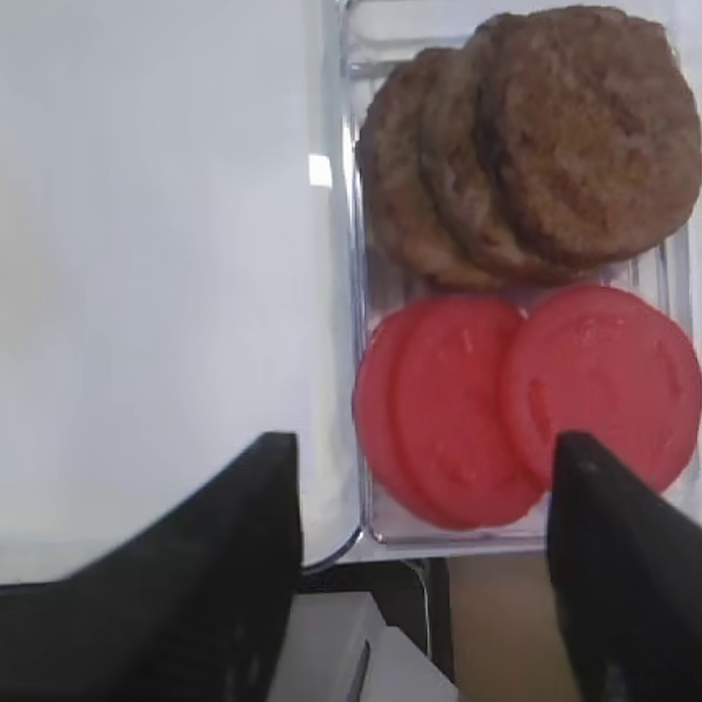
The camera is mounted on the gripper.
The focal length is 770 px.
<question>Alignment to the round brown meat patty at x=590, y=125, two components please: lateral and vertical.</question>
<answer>Needs 5.5 cm to the right and 3.7 cm up to point at the round brown meat patty at x=590, y=125.</answer>
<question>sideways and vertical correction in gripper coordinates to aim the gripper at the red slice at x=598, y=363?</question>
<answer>The alignment correction needed for the red slice at x=598, y=363 in the gripper frame is 6.3 cm to the right and 4.5 cm down.</answer>
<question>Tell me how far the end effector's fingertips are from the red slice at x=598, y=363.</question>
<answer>16.8 cm from the fingertips.</answer>
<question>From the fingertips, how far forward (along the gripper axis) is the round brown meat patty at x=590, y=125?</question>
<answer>Around 15.8 cm forward.</answer>
